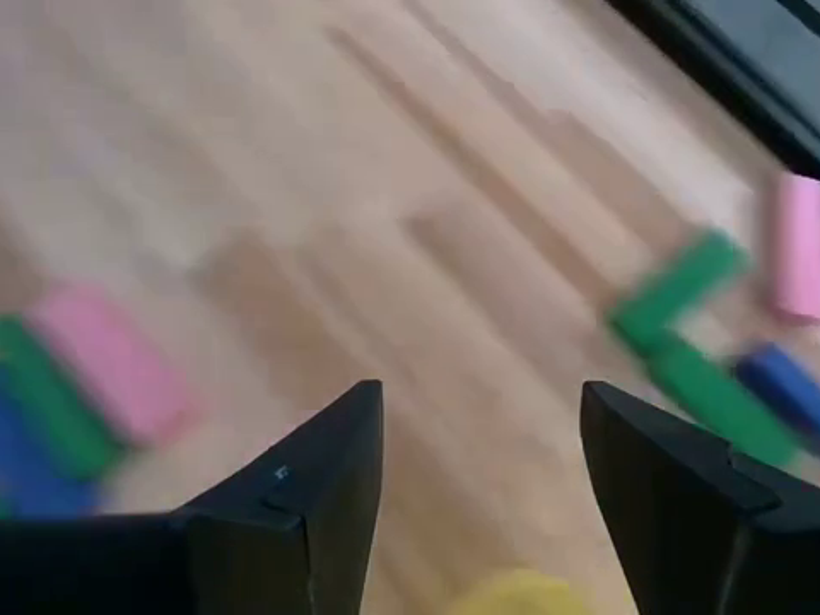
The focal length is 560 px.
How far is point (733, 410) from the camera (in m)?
0.25
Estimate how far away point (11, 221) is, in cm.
25.0
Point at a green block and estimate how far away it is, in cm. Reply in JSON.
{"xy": [62, 417], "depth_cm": 21.1}
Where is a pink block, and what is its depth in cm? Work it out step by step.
Pixel: (122, 369)
Opposite edges: (82, 387), (146, 336)
Apparent size = sqrt((146 - 82)^2 + (387 - 336)^2) = 82 px
Actual size: about 3.3 cm
Depth = focal length * actual size / apparent size = 560 * 3.3 / 82 = 22.5 cm
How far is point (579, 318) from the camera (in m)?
0.27
